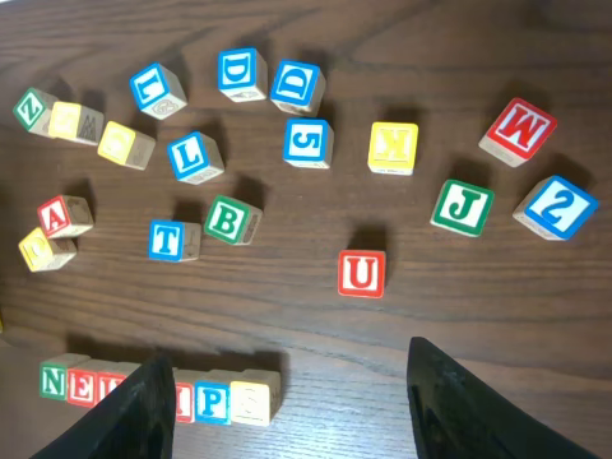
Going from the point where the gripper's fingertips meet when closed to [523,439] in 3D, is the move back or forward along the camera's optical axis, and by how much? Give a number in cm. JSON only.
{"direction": "back", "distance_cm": 3.8}

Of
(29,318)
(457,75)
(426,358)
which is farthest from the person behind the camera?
(29,318)

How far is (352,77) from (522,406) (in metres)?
0.262

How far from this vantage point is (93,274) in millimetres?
369

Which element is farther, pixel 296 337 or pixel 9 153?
pixel 9 153

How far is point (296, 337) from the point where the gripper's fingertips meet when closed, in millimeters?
235

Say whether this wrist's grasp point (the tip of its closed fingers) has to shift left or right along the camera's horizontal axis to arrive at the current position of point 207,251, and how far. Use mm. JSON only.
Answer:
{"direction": "left", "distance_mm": 76}

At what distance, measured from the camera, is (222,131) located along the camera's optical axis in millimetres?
342

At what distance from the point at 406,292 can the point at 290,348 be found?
0.099 metres

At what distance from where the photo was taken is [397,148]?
0.918ft

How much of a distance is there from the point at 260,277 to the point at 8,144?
0.300 meters

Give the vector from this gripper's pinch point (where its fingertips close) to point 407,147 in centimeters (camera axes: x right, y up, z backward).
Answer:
(7.3, 8.9, -18.4)

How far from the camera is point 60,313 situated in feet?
1.237

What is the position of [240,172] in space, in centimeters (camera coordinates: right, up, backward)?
(-5.4, 4.7, -33.8)

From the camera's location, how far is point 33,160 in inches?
15.27

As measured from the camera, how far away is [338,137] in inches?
12.59

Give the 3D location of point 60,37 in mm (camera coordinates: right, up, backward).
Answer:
(-239, 187, -383)

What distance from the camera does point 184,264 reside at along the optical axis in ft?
1.142

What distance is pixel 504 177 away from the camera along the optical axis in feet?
0.963

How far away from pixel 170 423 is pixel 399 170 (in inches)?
9.21

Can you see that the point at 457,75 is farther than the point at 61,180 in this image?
No

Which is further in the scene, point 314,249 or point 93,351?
point 93,351

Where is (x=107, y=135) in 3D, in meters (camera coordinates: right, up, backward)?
(-0.165, 0.078, -0.333)

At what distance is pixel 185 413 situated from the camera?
31.3cm

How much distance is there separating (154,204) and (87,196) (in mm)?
74

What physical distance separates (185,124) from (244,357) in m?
0.203

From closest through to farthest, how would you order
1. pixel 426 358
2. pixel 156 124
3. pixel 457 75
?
pixel 426 358
pixel 457 75
pixel 156 124
